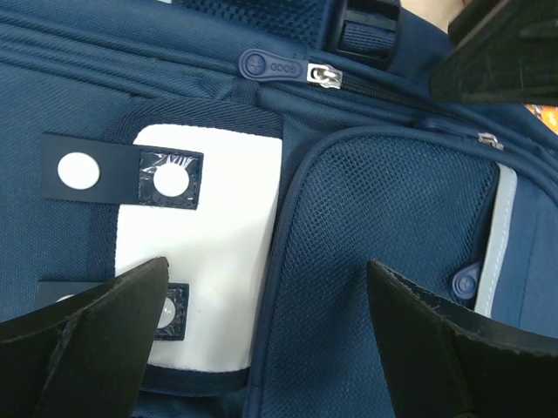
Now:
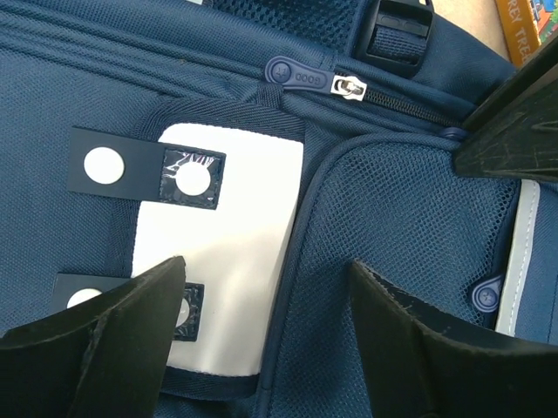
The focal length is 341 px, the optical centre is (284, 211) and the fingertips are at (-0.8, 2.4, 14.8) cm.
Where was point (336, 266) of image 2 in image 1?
[323, 264]
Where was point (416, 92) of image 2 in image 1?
[391, 82]
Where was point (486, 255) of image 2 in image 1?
[466, 243]
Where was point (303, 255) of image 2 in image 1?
[288, 254]
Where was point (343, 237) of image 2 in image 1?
[328, 234]
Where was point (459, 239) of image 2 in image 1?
[441, 229]
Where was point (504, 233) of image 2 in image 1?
[482, 222]
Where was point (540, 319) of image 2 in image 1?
[513, 300]
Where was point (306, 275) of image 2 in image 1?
[291, 273]
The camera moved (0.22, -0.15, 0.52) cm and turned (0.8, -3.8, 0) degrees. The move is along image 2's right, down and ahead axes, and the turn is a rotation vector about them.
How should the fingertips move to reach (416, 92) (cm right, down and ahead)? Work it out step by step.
In image 1: (391, 82)
Lens distortion: small
Corrected for the turn = (391, 82) rotated by (-0.8, 3.8, 0) degrees = (416, 84)
Disparity in y = 84 − 92 = -8 px, too small to triangulate
Depth ≈ 15.8 cm
Right of the camera = (x − centre x) × depth ÷ focal length = (416 − 284) × 15.8 ÷ 341 = 6.1 cm
Down from the camera = (y − centre y) × depth ÷ focal length = (92 − 211) × 15.8 ÷ 341 = -5.5 cm
From the fingertips = (right, down, depth) − fingertips = (6.1, -5.5, 15.8) − (-0.8, 2.4, 14.8) = (6.9, -7.9, 1.0) cm
Between the fingers? no
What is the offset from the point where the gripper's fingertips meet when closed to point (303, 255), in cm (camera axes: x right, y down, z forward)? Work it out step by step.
In image 1: (288, 254)
Lens distortion: small
Corrected for the turn = (288, 254) rotated by (-0.8, 3.8, 0) degrees = (311, 259)
Disparity in x = 311 − 303 = 8 px, too small to triangulate
Depth ≈ 14.3 cm
Right of the camera = (x − centre x) × depth ÷ focal length = (303 − 284) × 14.3 ÷ 341 = 0.8 cm
Down from the camera = (y − centre y) × depth ÷ focal length = (255 − 211) × 14.3 ÷ 341 = 1.8 cm
From the fingertips = (right, down, depth) − fingertips = (0.8, 1.8, 14.3) − (-0.8, 2.4, 14.8) = (1.6, -0.6, -0.5) cm
Between the fingers? yes
